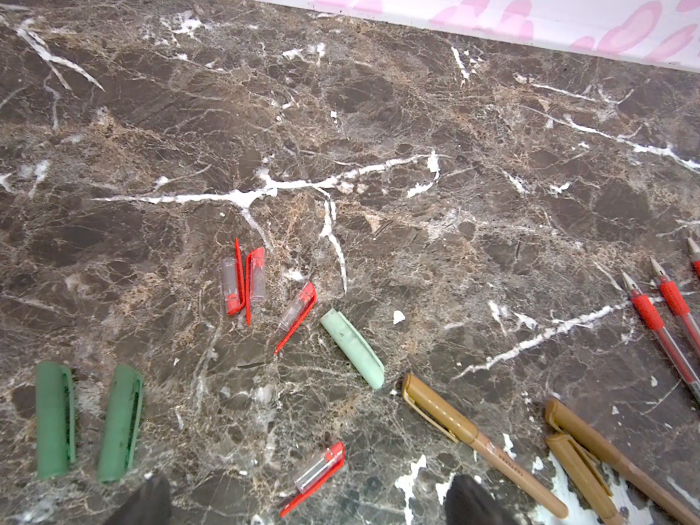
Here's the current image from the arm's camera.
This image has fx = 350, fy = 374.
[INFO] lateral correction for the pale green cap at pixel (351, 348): right
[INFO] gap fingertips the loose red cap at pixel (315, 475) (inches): 5
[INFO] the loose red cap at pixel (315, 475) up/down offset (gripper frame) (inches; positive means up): -4
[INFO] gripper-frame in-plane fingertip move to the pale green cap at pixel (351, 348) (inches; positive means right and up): 1, -2
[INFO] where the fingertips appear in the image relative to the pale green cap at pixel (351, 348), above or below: below
